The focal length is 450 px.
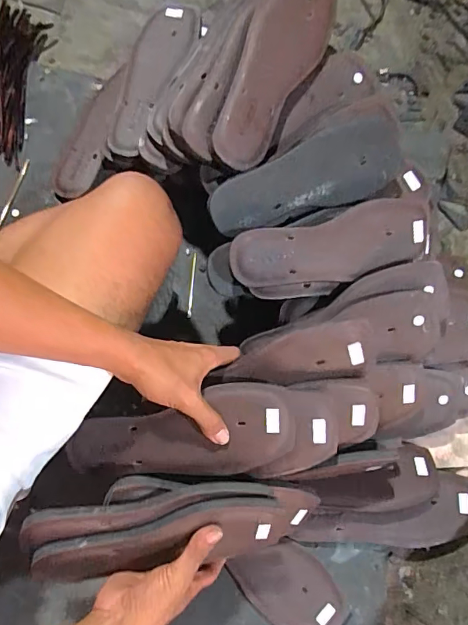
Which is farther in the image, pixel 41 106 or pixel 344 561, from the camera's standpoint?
pixel 41 106

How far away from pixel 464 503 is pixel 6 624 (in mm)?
585

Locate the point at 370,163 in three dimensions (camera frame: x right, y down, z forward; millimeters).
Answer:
(164, -175, 611)

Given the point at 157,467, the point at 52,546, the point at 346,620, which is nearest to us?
the point at 52,546

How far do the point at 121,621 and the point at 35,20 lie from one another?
2.985ft

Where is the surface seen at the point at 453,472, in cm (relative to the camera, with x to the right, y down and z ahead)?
(28.6, 21.5, 59.4)

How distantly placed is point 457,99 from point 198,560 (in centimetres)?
82.2

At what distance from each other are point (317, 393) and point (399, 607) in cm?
32.5

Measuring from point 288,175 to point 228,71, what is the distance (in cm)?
14.8

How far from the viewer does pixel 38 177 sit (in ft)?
2.315

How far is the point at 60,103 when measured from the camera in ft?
2.496

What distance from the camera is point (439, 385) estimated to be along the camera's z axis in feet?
1.898

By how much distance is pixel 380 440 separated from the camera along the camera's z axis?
1.710 ft

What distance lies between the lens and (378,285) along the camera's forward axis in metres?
0.569

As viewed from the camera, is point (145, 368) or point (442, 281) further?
point (442, 281)

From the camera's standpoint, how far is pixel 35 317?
350 millimetres

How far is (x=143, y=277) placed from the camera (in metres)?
0.460

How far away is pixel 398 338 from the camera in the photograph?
1.827ft

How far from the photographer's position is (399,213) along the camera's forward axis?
584 mm

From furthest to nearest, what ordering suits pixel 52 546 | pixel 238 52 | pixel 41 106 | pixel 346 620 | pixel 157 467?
pixel 41 106 → pixel 238 52 → pixel 346 620 → pixel 157 467 → pixel 52 546

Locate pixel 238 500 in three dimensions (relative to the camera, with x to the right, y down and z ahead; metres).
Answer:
(0.004, 0.182, 0.413)

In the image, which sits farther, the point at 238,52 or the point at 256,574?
the point at 238,52

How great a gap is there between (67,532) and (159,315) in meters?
0.308
